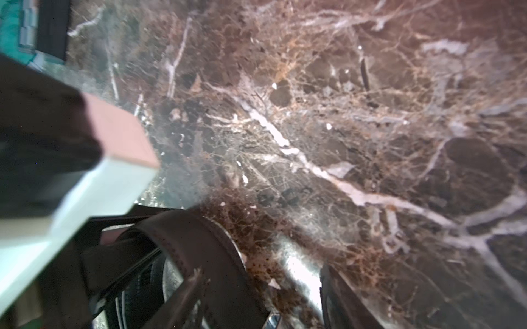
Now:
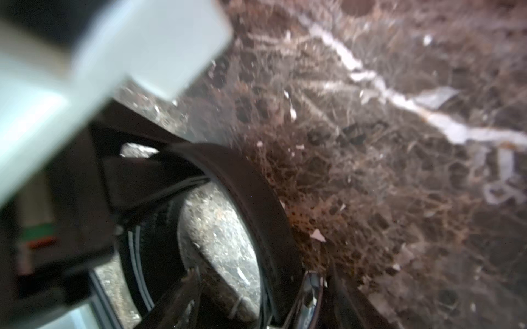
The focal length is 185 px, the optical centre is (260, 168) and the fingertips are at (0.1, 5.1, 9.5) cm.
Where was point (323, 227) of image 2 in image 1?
[277, 276]
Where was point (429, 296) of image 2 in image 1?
out of view
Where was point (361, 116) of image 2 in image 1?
[293, 183]
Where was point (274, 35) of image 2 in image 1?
[225, 116]
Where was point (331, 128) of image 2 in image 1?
[273, 191]
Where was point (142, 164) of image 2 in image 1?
[117, 245]
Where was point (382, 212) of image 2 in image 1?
[318, 261]
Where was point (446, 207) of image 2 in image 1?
[360, 257]
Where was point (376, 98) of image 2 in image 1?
[301, 169]
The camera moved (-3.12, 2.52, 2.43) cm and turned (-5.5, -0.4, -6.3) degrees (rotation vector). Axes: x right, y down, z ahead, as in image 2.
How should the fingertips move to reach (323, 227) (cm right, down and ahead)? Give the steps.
Same point in image 1: (277, 276)
Lens distortion: small
Corrected for the turn = (277, 276) rotated by (5.5, 0.4, 6.3) degrees = (267, 255)
Parallax in x = 267 - 323 = -56 px
Pixels from centre = 267 - 260 = 7 px
Depth = (focal length · move right - pixels from centre · move ahead) / parallax = (185 · (-3.12) - 7 · 2.43) / (-56) = (-577.2 - 17.01) / (-56) = -594.21 / (-56) = 10.6 cm
Right of the camera ≈ 3.6 cm
Down from the camera ≈ 3.1 cm
Offset = (right, down, depth) - fingertips = (3.6, 3.1, 10.6) - (0.1, 5.1, 9.5) = (3.5, -2.0, 1.1) cm
Between the fingers? no
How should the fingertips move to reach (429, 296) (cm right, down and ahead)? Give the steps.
Same point in image 1: out of view, so can't triangulate
Depth by eye ≈ 8.5 cm
Right of the camera ≈ 7.8 cm
Down from the camera ≈ 5.5 cm
Offset = (right, down, depth) - fingertips = (7.8, 5.5, 8.5) - (0.1, 5.1, 9.5) = (7.7, 0.4, -1.0) cm
Between the fingers? no
